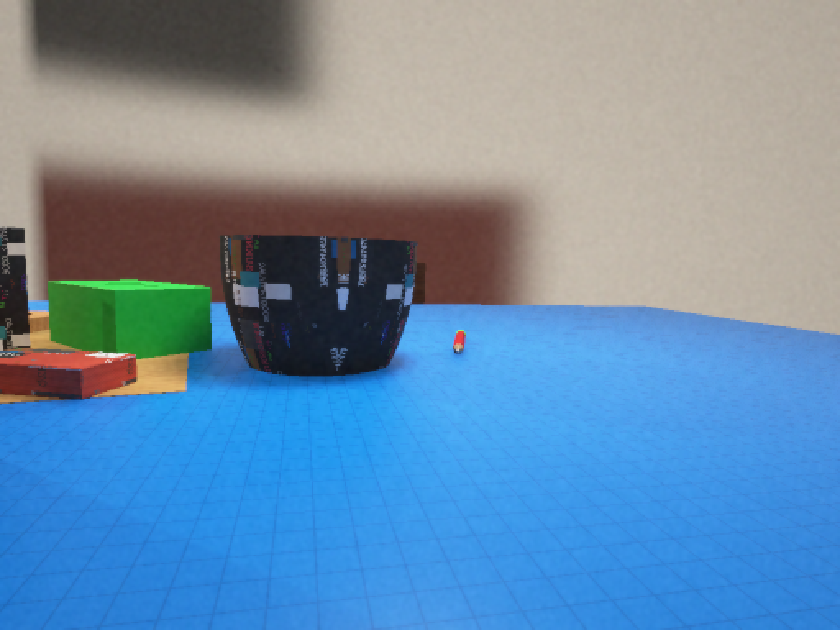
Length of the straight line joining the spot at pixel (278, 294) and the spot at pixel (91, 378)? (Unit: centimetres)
12 cm
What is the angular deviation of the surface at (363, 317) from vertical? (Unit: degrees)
12°
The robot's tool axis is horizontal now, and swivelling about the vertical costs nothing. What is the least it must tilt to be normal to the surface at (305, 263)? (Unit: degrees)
3°
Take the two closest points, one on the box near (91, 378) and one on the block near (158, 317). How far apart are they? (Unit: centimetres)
6 cm
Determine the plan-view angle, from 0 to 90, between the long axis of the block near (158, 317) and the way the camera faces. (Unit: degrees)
52°
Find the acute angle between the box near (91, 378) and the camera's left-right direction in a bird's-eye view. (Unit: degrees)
9°
